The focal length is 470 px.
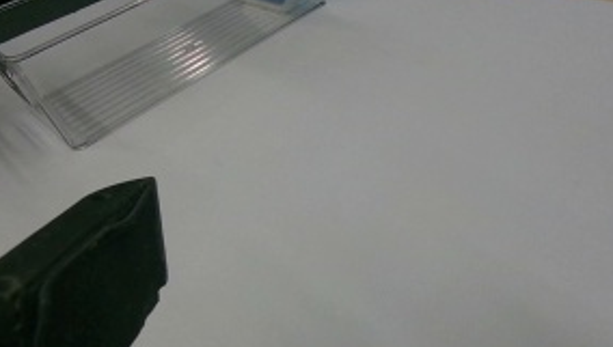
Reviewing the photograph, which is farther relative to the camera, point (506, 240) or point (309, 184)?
point (309, 184)

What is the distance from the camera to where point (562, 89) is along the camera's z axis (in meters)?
0.280

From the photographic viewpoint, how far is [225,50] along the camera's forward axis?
393 mm

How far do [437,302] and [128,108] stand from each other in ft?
0.869

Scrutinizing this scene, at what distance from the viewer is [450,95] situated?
0.297 metres

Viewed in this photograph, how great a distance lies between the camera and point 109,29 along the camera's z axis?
1.316ft

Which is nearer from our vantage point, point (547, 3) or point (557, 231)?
point (557, 231)

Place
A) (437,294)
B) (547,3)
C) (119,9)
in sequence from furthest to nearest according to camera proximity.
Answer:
(547,3) → (119,9) → (437,294)

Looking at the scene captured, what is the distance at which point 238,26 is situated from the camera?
1.375 feet

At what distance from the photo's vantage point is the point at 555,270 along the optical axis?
0.197 metres

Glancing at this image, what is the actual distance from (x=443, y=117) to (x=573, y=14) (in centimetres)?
16.1

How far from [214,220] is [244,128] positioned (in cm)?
7.9

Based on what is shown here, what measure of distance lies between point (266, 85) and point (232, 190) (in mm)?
106

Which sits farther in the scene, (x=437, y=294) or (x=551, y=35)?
(x=551, y=35)

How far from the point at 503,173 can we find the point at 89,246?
0.220 meters

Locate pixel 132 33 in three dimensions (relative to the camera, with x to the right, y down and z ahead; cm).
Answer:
(-15.1, -12.3, 42.3)

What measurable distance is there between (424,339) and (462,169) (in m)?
0.100

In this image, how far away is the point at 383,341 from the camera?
0.628 feet

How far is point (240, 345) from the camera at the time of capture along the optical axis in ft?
0.668

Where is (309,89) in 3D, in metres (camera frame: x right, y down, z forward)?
(0.003, -0.060, 0.333)

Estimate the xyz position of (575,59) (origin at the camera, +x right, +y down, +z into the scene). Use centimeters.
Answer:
(18.2, -7.7, 30.0)

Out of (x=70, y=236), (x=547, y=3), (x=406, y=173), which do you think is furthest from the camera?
(x=547, y=3)

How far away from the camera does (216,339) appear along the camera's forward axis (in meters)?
0.208
